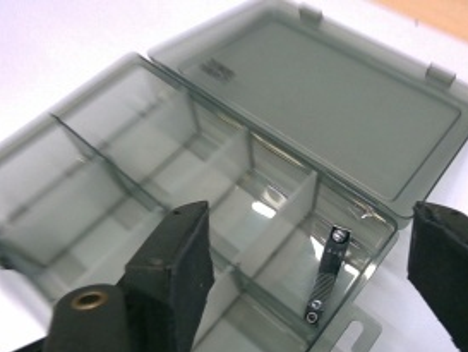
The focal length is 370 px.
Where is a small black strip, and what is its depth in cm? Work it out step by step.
Pixel: (326, 275)
Edges: (310, 324), (342, 227)
Span in the image = sqrt((342 - 310)^2 + (324 - 227)^2) = 102 px
True span ≈ 5.2 cm
Distance from the camera = focal length * true span / span in the image = 370 * 5.2 / 102 = 18.9 cm
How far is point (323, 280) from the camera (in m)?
0.201
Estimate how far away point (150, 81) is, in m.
0.249
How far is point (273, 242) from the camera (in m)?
0.197
